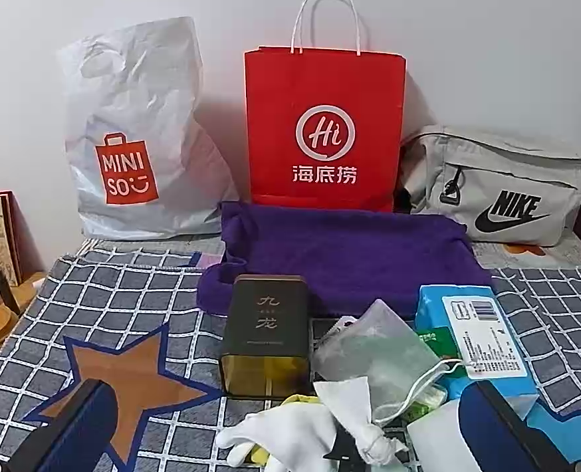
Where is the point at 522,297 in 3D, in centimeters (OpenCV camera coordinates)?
(32.0, 7.9, 49.3)

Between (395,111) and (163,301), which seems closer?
(163,301)

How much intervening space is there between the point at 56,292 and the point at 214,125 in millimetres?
388

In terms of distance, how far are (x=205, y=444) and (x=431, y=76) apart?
2.135ft

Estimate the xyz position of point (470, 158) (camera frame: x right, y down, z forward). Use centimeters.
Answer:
(28.2, -12.5, 59.1)

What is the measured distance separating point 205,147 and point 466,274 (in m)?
0.400

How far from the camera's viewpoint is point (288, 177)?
62.0cm

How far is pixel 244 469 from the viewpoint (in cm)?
29.6

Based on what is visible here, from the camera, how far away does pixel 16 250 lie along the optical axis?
802 millimetres

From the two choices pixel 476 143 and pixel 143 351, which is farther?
pixel 476 143

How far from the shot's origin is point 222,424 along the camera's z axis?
339 millimetres

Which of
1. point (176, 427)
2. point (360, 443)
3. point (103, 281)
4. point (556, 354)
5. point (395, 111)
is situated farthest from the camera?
point (395, 111)

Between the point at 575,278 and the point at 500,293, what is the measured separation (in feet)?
0.577

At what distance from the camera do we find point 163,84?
481 mm

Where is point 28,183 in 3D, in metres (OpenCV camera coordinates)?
(-0.561, -0.124, 0.744)

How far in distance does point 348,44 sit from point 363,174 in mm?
229

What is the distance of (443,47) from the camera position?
621 millimetres

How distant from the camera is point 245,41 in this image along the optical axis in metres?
0.627

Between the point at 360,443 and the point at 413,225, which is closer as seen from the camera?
the point at 360,443

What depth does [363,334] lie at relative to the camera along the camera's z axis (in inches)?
14.15

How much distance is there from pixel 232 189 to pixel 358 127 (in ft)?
0.711

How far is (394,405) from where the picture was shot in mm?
298

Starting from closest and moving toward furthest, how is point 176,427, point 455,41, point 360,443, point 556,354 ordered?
point 360,443 → point 176,427 → point 556,354 → point 455,41
